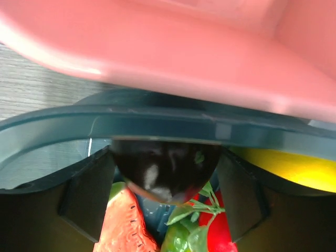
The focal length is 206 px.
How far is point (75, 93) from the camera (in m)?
0.145
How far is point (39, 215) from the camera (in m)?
0.062
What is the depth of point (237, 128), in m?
0.066
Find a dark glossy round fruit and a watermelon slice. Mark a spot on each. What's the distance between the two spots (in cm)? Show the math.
Dark glossy round fruit: at (163, 168), depth ≈ 9.9 cm
Watermelon slice: at (123, 226), depth ≈ 19.8 cm
Offset across the image ≈ 8.8 cm
Depth offset = 19.8 - 9.9 = 9.9 cm
Straight-line distance = √(offset across the image² + depth offset²) = √(8.8² + 9.9²) = 13.2 cm
